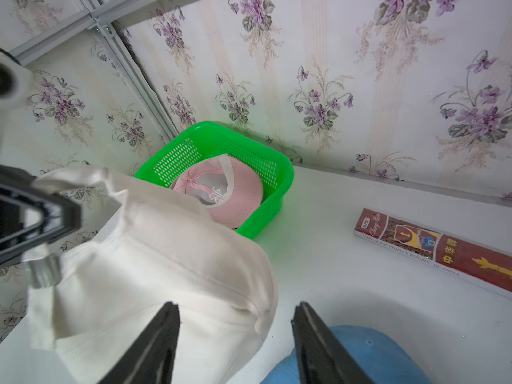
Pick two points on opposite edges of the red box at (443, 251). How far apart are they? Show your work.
True size ≈ 5.4 cm
Opposite edges: (437, 268), (450, 234)
Size in the image = √((450 - 437)² + (268 - 234)²) = 36 px
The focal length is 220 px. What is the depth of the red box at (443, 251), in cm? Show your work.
Depth = focal length × true size / size in the image = 220 × 5.4 / 36 = 33.0 cm
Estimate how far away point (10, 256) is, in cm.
12.5
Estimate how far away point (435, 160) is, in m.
0.376
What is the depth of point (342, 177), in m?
0.463
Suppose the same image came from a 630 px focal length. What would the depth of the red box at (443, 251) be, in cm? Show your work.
Depth = focal length × true size / size in the image = 630 × 5.4 / 36 = 94.5 cm
